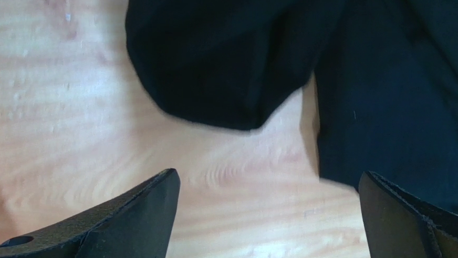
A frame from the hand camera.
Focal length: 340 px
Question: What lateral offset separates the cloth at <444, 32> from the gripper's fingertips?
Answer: right 5.1 in

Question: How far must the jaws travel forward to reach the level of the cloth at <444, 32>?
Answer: around 5.5 in

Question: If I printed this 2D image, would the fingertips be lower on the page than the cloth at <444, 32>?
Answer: yes

